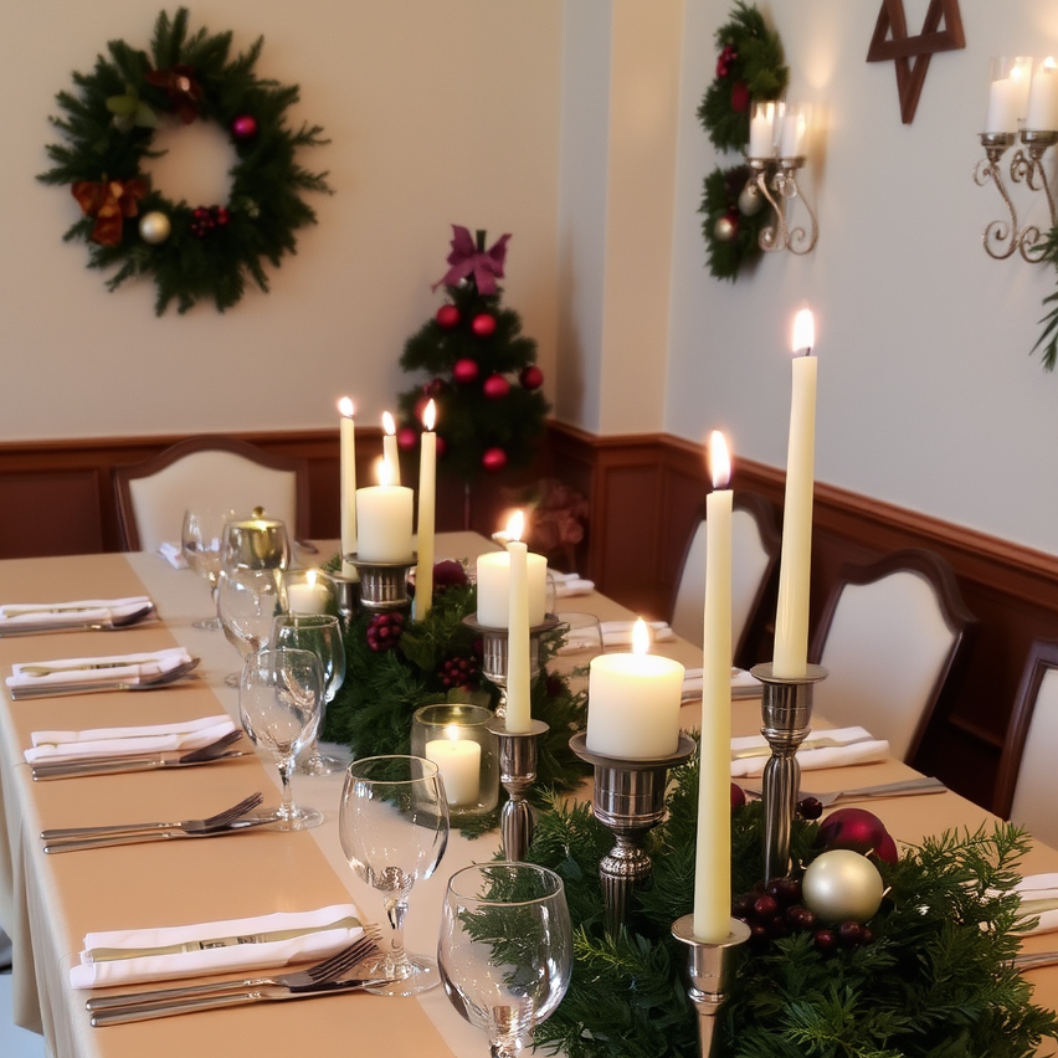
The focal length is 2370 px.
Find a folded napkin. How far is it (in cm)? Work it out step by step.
Position in the image: (215, 946)
Endpoints: (71, 972), (359, 928)
Apparent size = sqrt((359 - 71)^2 + (972 - 928)^2) = 291 px
Actual size: about 20.0 cm
Distance from the camera = focal length * actual size / apparent size = 2370 * 20.0 / 291 = 162.9 cm
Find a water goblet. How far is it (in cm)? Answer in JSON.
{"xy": [504, 986], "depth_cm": 133.8}
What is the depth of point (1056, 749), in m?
2.143
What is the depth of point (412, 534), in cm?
208.0
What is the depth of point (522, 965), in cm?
133.0
